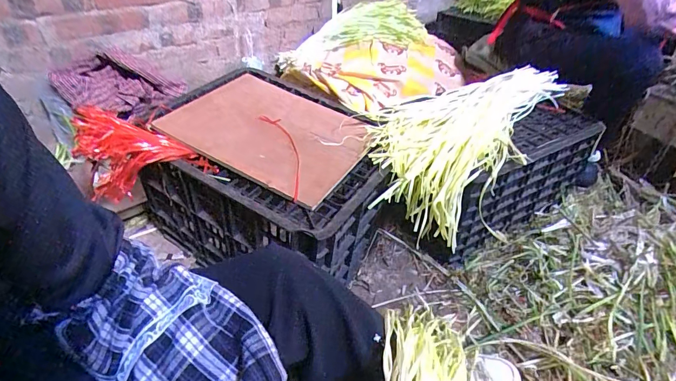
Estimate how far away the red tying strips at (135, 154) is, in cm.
68.0
